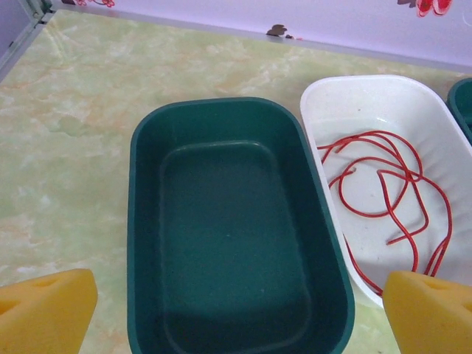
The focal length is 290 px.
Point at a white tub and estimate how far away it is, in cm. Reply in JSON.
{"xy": [340, 107], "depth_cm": 35.6}
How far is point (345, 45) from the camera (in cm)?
47.4
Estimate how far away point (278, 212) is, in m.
0.31
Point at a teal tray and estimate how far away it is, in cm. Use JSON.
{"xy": [237, 271], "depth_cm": 27.8}
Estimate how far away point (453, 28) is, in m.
0.42
